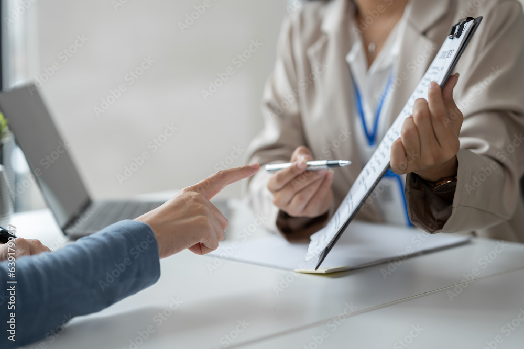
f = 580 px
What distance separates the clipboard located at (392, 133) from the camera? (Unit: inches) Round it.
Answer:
I'd estimate 24 inches.
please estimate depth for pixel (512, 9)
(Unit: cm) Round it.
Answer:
Its depth is about 79 centimetres.
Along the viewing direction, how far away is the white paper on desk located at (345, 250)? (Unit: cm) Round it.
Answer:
Approximately 69 centimetres.
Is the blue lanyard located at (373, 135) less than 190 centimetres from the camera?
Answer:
Yes
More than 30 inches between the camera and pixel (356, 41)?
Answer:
Yes
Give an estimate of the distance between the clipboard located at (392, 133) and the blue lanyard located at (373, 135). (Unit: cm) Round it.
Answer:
It comes to 29 centimetres.
